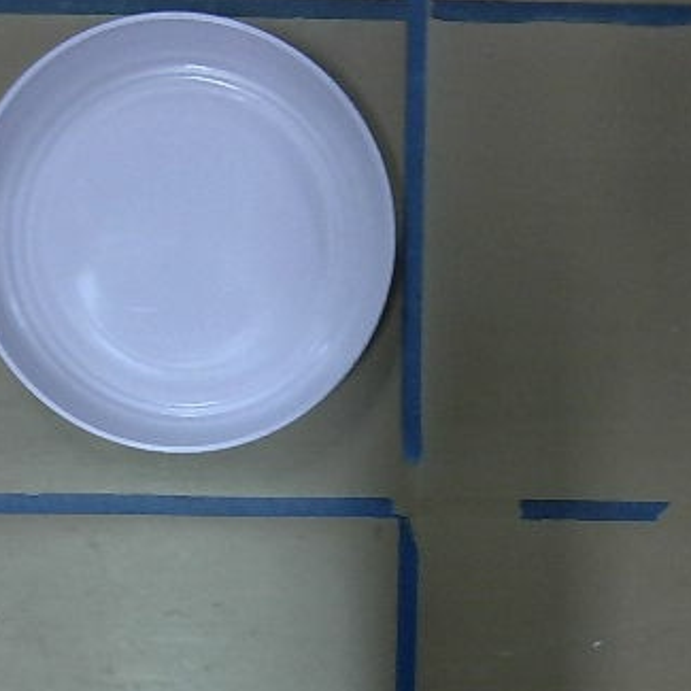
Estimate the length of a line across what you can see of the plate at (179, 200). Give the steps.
True size ≈ 20.2 cm
Edge pixels: (178, 13), (178, 451)
Apparent size = 451 − 13 = 438 px
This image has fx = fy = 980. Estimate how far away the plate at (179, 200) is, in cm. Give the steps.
Distance from the camera = focal length × true size / apparent size = 980 × 20.2 / 438 = 45.2 cm
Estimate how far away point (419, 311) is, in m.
0.48
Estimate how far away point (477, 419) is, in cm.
48.9
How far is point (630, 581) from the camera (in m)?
0.50
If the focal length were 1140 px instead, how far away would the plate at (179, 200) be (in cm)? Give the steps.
Distance from the camera = focal length × true size / apparent size = 1140 × 20.2 / 438 = 52.6 cm
